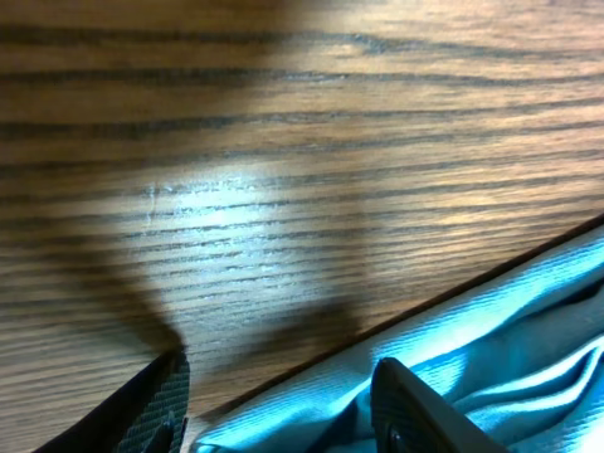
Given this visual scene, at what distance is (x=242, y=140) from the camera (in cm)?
6.2

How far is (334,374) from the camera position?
0.107 meters

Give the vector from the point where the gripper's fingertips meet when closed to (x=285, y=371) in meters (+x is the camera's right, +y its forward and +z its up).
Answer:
(0.001, 0.017, -0.006)

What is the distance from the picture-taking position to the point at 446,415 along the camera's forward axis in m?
0.066

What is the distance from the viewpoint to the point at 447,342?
0.107m

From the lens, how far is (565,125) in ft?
0.248

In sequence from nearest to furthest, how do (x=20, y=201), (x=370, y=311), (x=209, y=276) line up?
(x=20, y=201), (x=209, y=276), (x=370, y=311)

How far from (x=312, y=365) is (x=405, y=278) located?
37 mm

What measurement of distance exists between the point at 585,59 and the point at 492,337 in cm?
7.2

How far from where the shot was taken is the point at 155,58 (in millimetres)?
51

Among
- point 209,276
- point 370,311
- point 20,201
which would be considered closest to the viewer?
point 20,201

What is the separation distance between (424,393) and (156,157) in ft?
0.199

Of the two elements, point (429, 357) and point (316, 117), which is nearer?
point (316, 117)

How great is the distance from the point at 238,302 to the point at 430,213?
44 mm

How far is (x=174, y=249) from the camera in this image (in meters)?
0.074

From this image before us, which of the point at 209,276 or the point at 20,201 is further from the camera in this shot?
the point at 209,276

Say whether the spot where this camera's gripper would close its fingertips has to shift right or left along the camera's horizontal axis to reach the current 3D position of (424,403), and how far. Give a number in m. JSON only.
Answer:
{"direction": "right", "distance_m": 0.026}

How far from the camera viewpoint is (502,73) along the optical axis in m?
0.065

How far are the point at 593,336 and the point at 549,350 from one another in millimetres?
12

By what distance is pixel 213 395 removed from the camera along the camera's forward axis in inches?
4.42

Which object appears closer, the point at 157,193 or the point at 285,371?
the point at 157,193

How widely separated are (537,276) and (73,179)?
0.101 m

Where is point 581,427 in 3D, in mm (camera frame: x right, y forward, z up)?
(77, 115, -55)

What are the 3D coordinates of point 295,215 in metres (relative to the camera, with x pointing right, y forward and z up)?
(-0.001, 0.075, 0.002)

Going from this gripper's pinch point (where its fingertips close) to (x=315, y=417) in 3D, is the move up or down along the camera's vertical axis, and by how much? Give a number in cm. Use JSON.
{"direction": "down", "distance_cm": 1.8}

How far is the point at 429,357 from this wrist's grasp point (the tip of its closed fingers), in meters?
0.041

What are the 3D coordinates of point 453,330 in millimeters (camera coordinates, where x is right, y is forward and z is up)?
(38, 105, -26)
